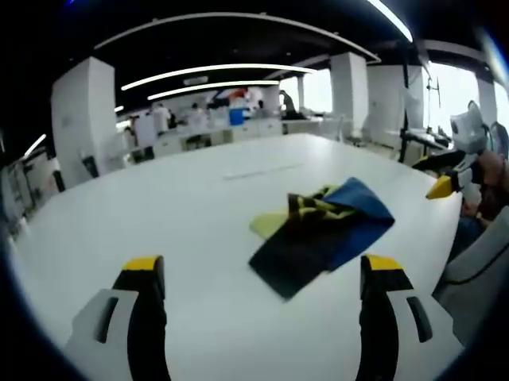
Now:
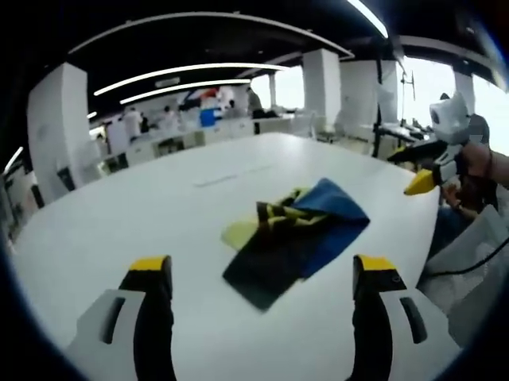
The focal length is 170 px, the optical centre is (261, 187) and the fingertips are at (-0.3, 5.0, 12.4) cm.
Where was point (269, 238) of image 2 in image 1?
[298, 228]
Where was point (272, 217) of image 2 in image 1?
[303, 208]
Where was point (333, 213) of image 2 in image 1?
[361, 210]
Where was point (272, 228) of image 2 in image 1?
[302, 219]
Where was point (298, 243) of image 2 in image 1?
[325, 236]
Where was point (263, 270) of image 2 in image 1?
[290, 259]
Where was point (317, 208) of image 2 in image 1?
[346, 203]
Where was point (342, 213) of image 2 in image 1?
[368, 211]
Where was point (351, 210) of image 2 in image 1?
[377, 209]
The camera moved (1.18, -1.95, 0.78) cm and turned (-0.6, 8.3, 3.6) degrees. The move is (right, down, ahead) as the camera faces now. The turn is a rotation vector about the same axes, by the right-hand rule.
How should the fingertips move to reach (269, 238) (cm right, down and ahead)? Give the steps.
Same point in image 1: (298, 228)
Lens distortion: small
Corrected for the turn = (298, 228) rotated by (0.6, -8.3, -3.6) degrees = (275, 224)
Parallax in y = 224 - 238 = -14 px
Pixels from centre = 224 - 187 = 37 px
Depth = (focal length * move down - pixels from centre * move ahead) / parallax = (170 * (-1.95) - 37 * 0.78) / (-14) = (-331.5 - 28.86) / (-14) = -360.36 / (-14) = 25.7 cm
Right of the camera ≈ 1.3 cm
Down from the camera ≈ 8.0 cm
From the fingertips = (right, down, depth) - fingertips = (1.3, 8.0, 25.7) - (-0.3, 5.0, 12.4) = (1.6, 3.0, 13.3) cm
Between the fingers? no
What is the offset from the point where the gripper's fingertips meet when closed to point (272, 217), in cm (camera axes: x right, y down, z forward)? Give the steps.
Same point in image 1: (303, 208)
Lens distortion: small
Corrected for the turn = (303, 208) rotated by (0.6, -8.3, -3.6) degrees = (279, 204)
Parallax in y = 204 - 217 = -13 px
Pixels from centre = 204 - 187 = 17 px
Depth = (focal length * move down - pixels from centre * move ahead) / parallax = (170 * (-1.95) - 17 * 0.78) / (-13) = (-331.5 - 13.26) / (-13) = -344.76 / (-13) = 26.5 cm
Right of the camera ≈ 1.8 cm
Down from the camera ≈ 4.8 cm
From the fingertips = (right, down, depth) - fingertips = (1.8, 4.8, 26.5) - (-0.3, 5.0, 12.4) = (2.1, -0.2, 14.1) cm
Between the fingers? no
